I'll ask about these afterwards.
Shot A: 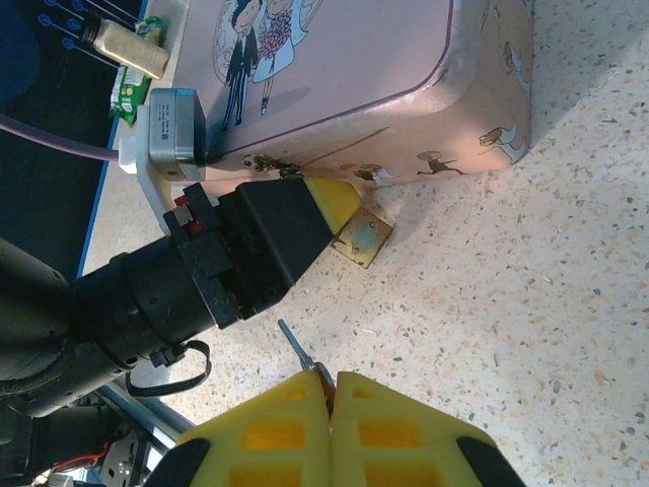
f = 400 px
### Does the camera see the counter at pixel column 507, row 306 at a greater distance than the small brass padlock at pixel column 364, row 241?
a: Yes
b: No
b

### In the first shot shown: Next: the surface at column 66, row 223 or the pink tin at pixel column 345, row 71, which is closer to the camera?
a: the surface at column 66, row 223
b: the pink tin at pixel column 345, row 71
b

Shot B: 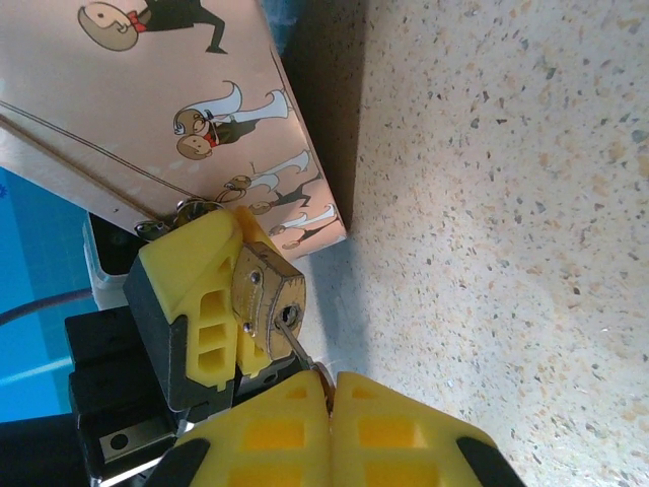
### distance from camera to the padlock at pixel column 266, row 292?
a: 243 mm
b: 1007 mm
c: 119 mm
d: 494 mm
c

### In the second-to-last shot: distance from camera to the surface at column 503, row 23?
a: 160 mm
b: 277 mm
a

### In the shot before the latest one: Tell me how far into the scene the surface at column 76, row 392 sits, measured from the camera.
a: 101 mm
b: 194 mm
b

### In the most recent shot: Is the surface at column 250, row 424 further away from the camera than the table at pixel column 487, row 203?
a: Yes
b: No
b

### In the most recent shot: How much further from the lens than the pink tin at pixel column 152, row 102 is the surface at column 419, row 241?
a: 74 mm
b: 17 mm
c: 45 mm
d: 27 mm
a

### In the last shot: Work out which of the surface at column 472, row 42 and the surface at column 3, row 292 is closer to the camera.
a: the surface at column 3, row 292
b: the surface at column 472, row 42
b

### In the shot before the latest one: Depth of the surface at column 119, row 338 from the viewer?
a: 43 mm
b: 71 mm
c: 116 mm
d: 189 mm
d

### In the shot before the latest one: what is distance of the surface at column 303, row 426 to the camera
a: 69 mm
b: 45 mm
a

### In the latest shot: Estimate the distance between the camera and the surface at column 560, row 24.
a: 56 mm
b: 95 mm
b

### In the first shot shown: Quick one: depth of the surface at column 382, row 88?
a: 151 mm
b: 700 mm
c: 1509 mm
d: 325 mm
a

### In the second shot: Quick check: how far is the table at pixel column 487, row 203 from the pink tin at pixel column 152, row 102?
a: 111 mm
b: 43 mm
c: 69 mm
a

